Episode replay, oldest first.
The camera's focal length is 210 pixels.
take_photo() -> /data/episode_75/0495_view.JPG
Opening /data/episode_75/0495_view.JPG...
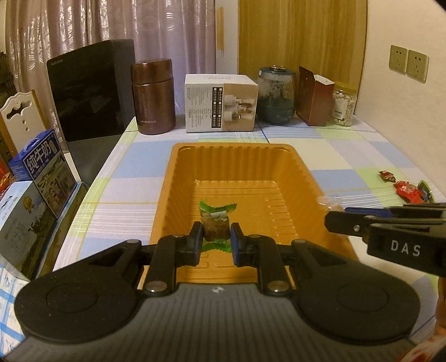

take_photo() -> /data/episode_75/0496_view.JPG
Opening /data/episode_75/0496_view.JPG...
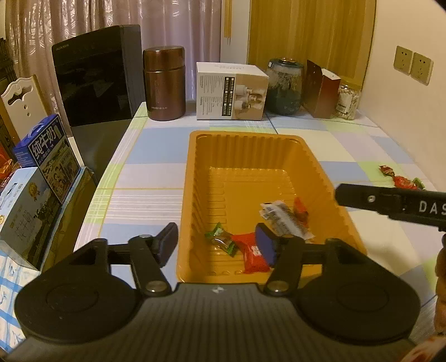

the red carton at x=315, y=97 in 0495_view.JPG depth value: 52 cm.
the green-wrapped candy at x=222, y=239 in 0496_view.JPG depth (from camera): 26 cm.
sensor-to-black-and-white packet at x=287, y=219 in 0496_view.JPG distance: 27 cm.
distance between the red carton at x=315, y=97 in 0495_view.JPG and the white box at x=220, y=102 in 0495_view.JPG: 28 cm.
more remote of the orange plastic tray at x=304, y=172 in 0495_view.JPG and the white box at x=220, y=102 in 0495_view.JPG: The white box.
